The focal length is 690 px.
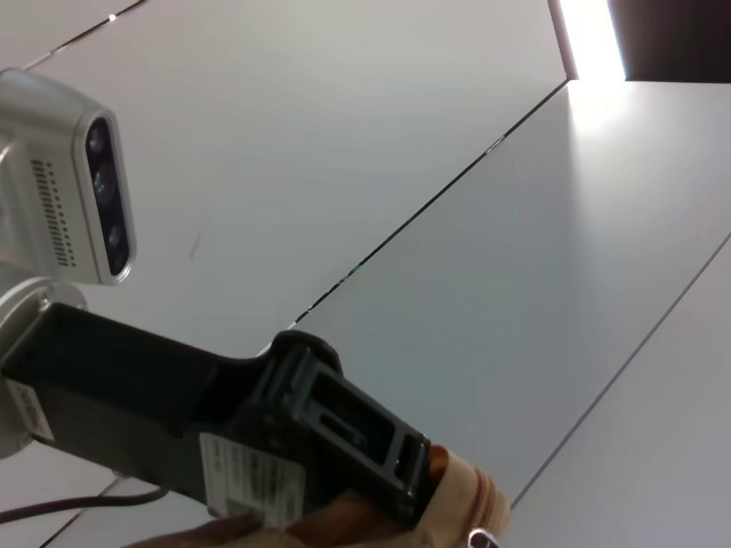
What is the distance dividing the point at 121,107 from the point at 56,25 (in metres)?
0.093

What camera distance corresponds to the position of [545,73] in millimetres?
1138

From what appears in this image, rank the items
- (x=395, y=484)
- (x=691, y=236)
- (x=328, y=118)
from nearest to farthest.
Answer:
(x=395, y=484) → (x=691, y=236) → (x=328, y=118)

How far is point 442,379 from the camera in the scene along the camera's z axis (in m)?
0.726

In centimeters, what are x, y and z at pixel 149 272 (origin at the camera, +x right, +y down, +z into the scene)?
(-24.6, -0.4, 76.1)

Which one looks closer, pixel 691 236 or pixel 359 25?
pixel 691 236

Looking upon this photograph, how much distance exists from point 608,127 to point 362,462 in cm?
97.9

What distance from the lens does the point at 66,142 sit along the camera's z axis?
0.718 feet

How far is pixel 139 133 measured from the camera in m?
0.726

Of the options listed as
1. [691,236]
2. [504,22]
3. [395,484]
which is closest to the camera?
[395,484]

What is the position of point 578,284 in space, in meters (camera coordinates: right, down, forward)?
(0.226, 0.010, 0.765)

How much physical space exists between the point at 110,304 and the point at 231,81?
279 mm

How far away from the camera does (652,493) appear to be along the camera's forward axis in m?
0.541

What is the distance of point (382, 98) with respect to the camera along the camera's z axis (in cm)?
92.2

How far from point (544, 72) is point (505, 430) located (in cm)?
70.2

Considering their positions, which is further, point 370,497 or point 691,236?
point 691,236

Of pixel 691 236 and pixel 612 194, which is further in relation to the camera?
pixel 612 194

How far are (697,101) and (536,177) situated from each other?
0.249m

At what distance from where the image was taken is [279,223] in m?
0.853

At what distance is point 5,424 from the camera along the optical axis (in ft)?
0.586

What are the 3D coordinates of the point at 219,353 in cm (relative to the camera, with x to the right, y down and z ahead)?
(-18.6, 9.4, 83.8)

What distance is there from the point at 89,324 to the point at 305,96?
28.05 inches

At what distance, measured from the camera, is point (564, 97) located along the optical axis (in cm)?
114.3
